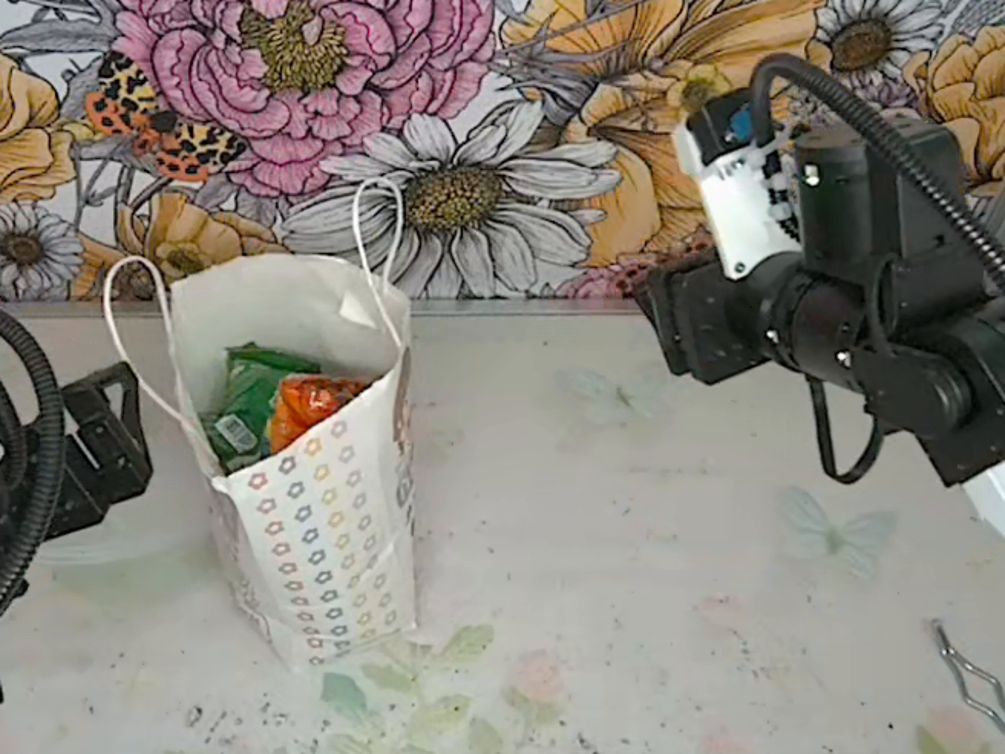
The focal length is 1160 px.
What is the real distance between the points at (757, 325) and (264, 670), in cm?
53.3
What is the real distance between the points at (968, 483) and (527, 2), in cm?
66.1
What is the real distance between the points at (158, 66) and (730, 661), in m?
0.724
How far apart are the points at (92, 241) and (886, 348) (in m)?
0.892
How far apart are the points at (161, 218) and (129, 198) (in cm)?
3.8
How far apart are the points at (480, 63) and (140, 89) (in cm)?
31.3
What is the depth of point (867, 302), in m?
0.526
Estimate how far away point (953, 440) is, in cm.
48.8
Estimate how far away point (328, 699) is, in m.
0.959
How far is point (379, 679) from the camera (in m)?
0.966
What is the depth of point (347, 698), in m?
0.953
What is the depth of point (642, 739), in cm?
93.6
